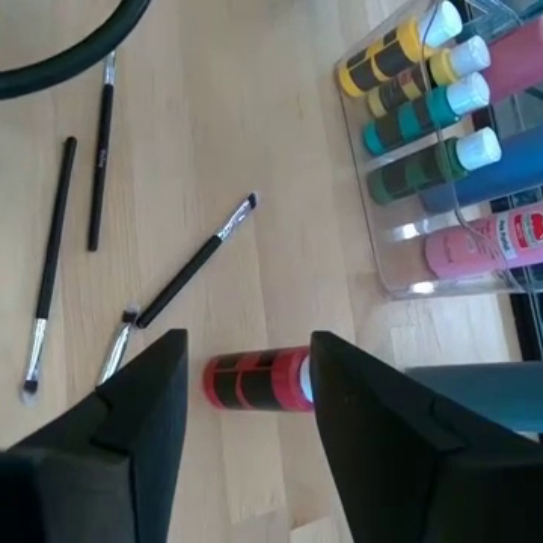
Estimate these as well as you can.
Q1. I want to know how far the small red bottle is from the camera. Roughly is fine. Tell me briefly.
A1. Around 260 mm.

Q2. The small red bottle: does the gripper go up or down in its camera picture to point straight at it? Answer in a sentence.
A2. The answer is down.

